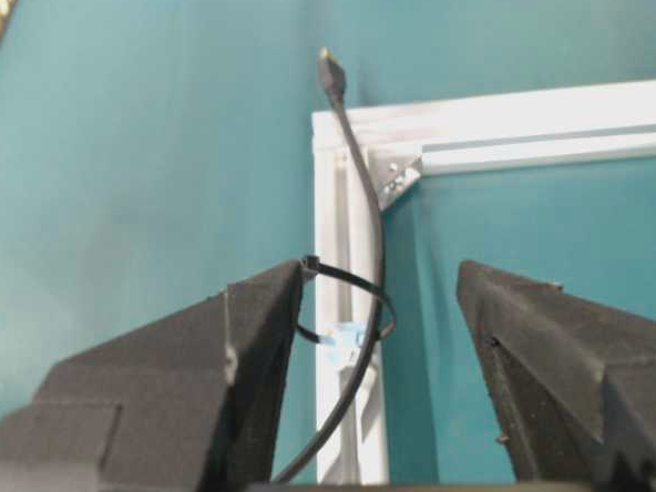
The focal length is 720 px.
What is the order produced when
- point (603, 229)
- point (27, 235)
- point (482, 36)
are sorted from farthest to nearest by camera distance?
point (482, 36)
point (27, 235)
point (603, 229)

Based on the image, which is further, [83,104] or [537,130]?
[83,104]

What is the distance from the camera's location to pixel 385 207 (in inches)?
15.43

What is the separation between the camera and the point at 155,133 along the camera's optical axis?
18.07 inches

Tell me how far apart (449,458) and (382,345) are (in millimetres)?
63

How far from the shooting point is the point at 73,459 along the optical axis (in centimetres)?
6.8

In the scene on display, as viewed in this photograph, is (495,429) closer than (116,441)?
No

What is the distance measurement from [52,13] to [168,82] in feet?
0.451

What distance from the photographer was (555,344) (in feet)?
0.320

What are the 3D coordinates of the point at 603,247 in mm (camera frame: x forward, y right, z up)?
(371, 141, -1)

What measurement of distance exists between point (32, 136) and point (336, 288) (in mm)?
252

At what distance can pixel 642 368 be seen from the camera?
3.25 inches

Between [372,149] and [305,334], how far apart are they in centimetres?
13.0

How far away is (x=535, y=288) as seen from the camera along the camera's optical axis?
12.1 cm

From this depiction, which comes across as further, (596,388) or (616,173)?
(616,173)

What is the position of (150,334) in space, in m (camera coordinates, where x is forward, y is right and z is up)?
(0.094, -0.023, -0.012)

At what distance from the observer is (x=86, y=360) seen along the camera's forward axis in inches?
3.33

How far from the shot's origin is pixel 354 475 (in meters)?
0.300

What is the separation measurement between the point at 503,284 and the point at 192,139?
1.159 feet

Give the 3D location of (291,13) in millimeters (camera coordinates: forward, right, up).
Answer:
(511, -26, 164)

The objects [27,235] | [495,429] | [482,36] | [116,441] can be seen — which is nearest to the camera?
[116,441]

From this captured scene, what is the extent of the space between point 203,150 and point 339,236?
5.02 inches

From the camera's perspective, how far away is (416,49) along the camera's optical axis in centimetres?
47.4
